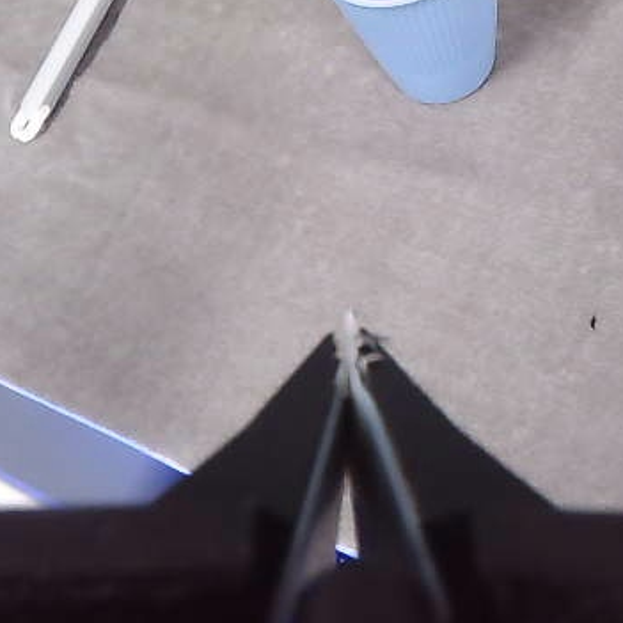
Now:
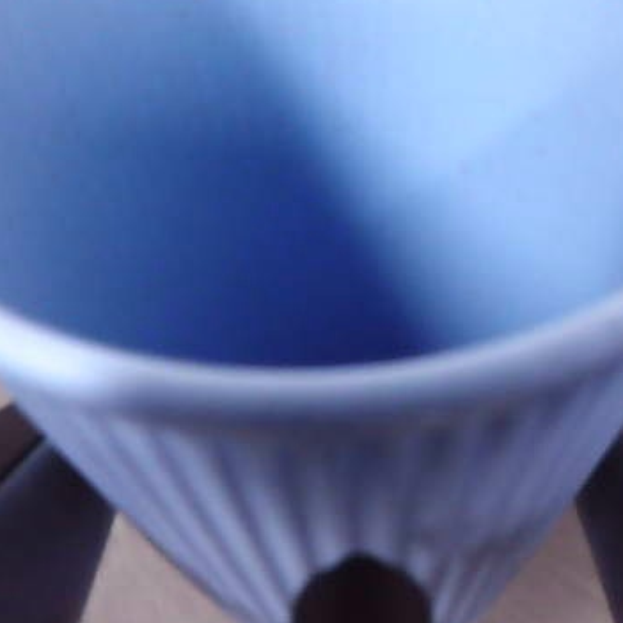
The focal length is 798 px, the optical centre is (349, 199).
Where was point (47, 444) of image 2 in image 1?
on the gripper
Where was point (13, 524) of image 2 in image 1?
on the gripper
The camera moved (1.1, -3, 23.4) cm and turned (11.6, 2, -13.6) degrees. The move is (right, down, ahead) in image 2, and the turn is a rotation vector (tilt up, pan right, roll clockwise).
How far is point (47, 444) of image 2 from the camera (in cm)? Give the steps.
In image 1: it moves with the camera, so can't triangulate
Depth ≈ 9.9 cm
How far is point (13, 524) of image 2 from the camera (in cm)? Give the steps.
In image 1: it moves with the camera, so can't triangulate
Depth ≈ 9.2 cm
